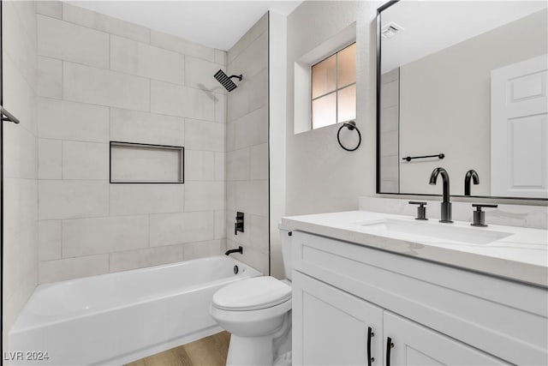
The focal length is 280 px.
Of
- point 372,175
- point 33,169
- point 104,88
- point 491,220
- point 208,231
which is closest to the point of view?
point 491,220

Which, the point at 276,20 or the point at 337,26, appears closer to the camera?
the point at 337,26

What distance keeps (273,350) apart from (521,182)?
1517 mm

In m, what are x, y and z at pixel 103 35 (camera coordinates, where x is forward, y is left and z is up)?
(2.26, 1.38, 1.19)

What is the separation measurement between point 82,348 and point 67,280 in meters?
0.75

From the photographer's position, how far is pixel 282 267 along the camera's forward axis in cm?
224

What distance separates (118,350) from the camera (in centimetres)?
168

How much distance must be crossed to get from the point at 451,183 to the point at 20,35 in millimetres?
2415

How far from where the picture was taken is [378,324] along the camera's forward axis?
0.87m

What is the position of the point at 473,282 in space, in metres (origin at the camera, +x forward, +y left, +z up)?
(0.66, -0.47, -0.24)

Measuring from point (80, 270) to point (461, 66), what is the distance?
9.10 ft

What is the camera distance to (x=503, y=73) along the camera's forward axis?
3.53 ft

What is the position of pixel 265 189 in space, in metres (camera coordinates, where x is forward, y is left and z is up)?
(2.25, 0.07, -0.06)

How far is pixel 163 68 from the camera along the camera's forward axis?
2506mm

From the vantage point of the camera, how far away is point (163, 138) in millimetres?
2498

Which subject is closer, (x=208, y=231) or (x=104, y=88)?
(x=104, y=88)

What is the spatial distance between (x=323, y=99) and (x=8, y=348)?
232cm

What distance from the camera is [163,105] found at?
250 centimetres

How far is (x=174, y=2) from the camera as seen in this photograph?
2078 millimetres

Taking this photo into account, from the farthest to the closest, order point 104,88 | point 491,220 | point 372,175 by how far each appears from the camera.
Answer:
point 104,88 > point 372,175 > point 491,220

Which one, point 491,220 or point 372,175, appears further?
point 372,175

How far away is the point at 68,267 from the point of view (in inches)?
83.6

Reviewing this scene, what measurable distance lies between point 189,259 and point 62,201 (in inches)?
44.2
